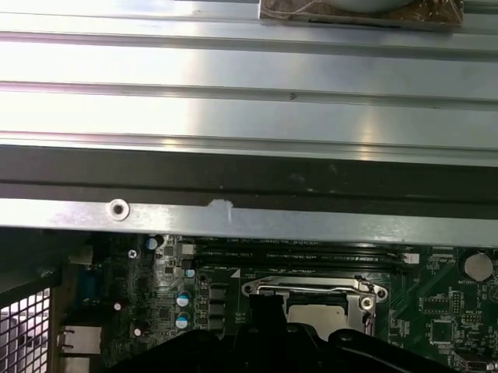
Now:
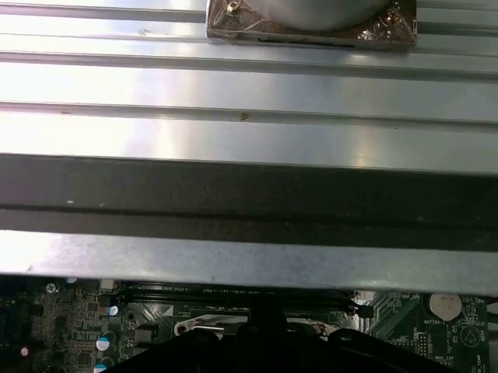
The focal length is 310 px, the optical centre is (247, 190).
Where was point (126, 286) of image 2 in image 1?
[200, 252]
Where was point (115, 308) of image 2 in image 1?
[192, 270]
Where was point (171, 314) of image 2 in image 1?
[238, 276]
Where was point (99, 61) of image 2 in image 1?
[157, 42]
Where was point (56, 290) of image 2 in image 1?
[137, 255]
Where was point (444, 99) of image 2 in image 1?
[484, 80]
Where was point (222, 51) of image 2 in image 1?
[275, 32]
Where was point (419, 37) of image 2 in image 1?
[465, 18]
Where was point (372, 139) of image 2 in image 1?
[414, 118]
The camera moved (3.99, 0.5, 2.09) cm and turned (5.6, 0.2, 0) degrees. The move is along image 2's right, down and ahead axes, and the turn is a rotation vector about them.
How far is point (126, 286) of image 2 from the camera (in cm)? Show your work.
Match in image 1: (200, 252)
Lens distortion: small
Corrected for the turn = (200, 252) rotated by (-5.6, -0.2, 0) degrees = (198, 284)
Disparity in x = 198 - 126 = 72 px
Pixels from centre = 198 - 247 = -49 px
Depth = (focal length * move right - pixels from centre * move ahead) / disparity = (310 * 3.99 - (-49) * 2.09) / 72 = (1236.9 - (-102.41)) / 72 = 1339.31 / 72 = 18.6 cm
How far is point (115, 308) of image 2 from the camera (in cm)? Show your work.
Match in image 1: (192, 270)
Lens distortion: small
Corrected for the turn = (192, 270) rotated by (-5.6, -0.2, 0) degrees = (189, 303)
Disparity in x = 189 - 115 = 74 px
Pixels from centre = 189 - 247 = -58 px
Depth = (focal length * move right - pixels from centre * move ahead) / disparity = (310 * 3.99 - (-58) * 2.09) / 74 = (1236.9 - (-121.22)) / 74 = 1358.12 / 74 = 18.4 cm
